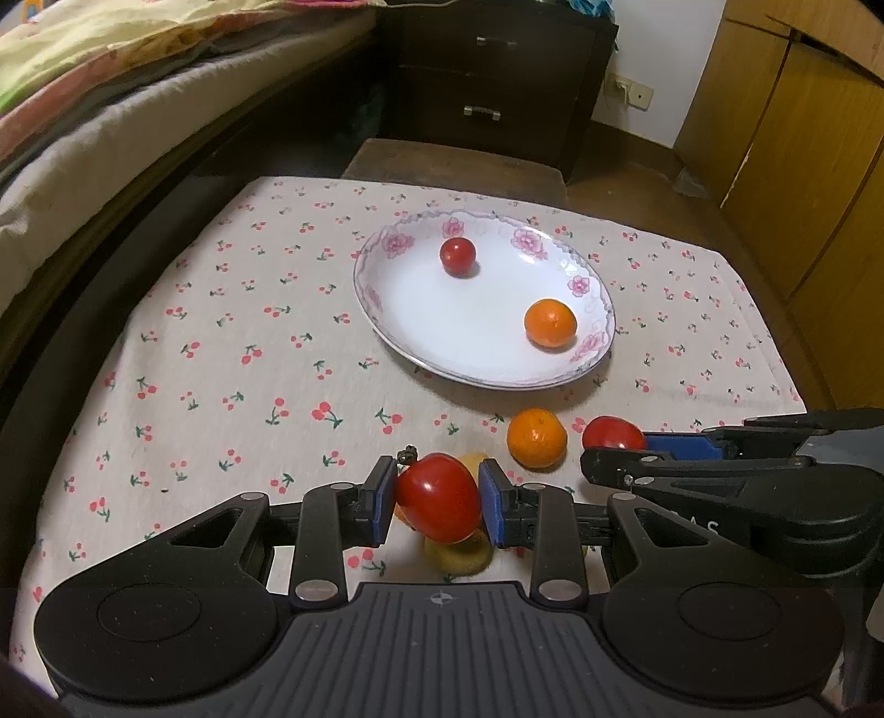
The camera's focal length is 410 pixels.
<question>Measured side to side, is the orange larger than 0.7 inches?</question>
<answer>Yes</answer>
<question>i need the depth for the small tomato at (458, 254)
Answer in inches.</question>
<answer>12 inches</answer>
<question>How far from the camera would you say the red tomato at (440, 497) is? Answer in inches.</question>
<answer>5 inches</answer>
